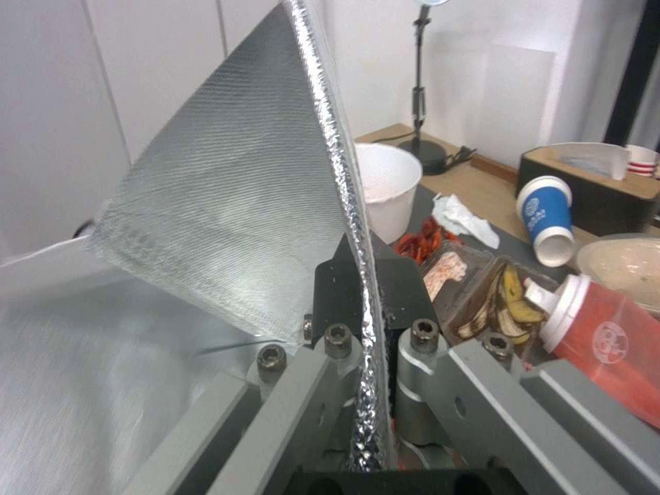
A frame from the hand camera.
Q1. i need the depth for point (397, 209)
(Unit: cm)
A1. 60.4 centimeters.

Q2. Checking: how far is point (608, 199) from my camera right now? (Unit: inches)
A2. 23.9 inches.

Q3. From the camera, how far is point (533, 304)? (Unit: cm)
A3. 47.0 centimeters.

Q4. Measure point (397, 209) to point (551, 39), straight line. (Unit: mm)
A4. 475 millimeters.

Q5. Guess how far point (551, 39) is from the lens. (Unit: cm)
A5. 72.0 centimeters.

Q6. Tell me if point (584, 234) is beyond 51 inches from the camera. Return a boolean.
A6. False

